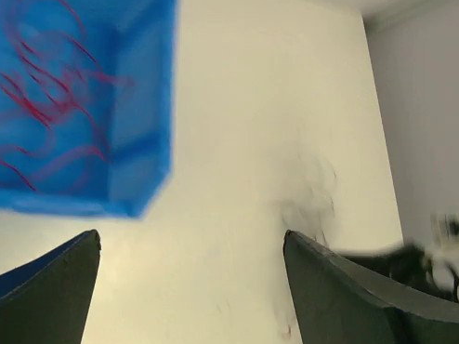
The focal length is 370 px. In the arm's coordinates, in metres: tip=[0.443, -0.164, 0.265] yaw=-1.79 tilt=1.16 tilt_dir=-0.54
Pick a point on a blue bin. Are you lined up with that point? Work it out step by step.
Blue bin: pixel (124, 5)
Spot straight below the gripper: (42, 250)
Gap right in the image ≈ 0.055 m
Gap up in the image ≈ 0.257 m
Image right, in the arm's axes = (cos(yaw), sin(yaw)) = (cos(-1.79), sin(-1.79)) = (-0.217, -0.976)
Image up, in the arm's axes = (-sin(yaw), cos(yaw)) = (0.976, -0.217)
Move = gap right · image right + gap up · image up = 0.055 · (-0.217, -0.976) + 0.257 · (0.976, -0.217) = (0.239, -0.109) m
New position = tip + move = (0.443, -0.164) + (0.239, -0.109) = (0.682, -0.273) m
Length of the move = √(0.239² + (-0.109)²) = 0.263 m
Lined up (within 0.02 m)? 0.263 ≥ 0.02, so no
